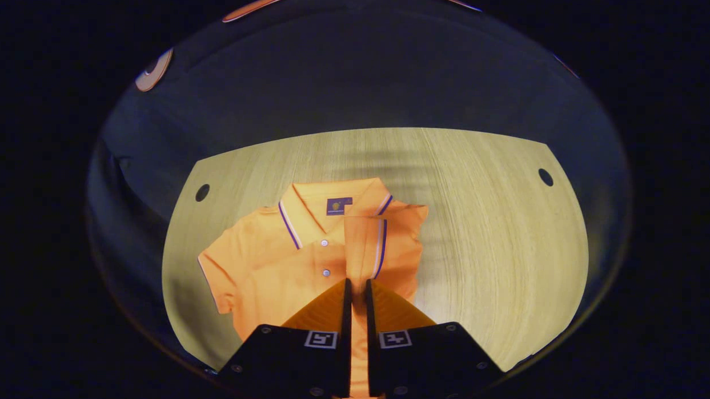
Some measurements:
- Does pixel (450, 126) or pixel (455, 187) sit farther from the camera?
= pixel (450, 126)
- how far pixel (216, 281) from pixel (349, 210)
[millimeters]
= 285
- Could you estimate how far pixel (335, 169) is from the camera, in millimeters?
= 333
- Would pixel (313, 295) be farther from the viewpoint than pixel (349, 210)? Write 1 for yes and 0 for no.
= 0
